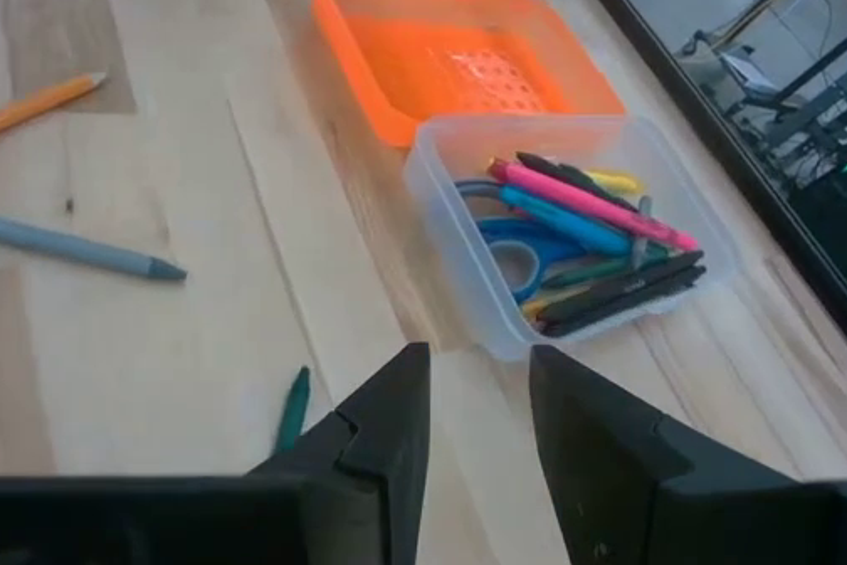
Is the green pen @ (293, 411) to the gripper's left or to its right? left
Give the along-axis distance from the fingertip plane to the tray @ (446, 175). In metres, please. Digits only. 0.168
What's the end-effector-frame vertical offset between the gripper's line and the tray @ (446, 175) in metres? 0.005 up
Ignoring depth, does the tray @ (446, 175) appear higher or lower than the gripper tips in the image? higher
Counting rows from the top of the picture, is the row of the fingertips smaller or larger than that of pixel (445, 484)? smaller
